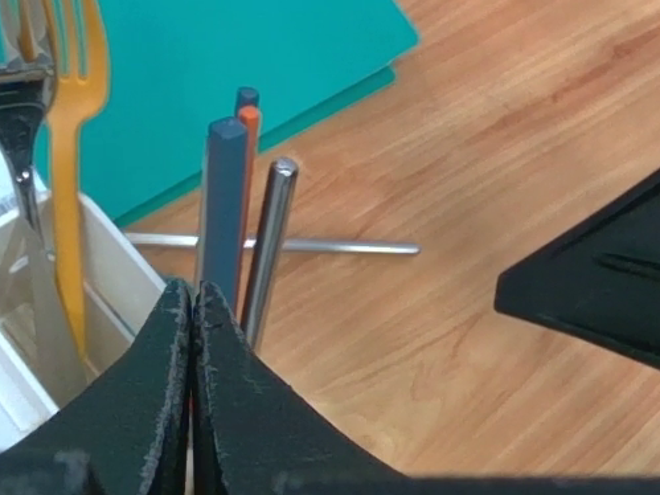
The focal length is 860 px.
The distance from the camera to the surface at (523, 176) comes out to 45.1 cm.
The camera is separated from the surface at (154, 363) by 10.5 cm.
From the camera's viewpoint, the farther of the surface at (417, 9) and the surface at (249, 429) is the surface at (417, 9).
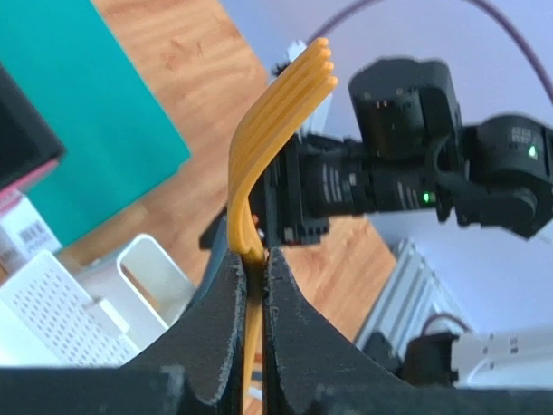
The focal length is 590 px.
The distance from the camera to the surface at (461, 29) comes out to 76.7 cm.
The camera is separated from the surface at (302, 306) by 10.6 cm.
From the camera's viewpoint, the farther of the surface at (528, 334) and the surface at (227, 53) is the surface at (227, 53).
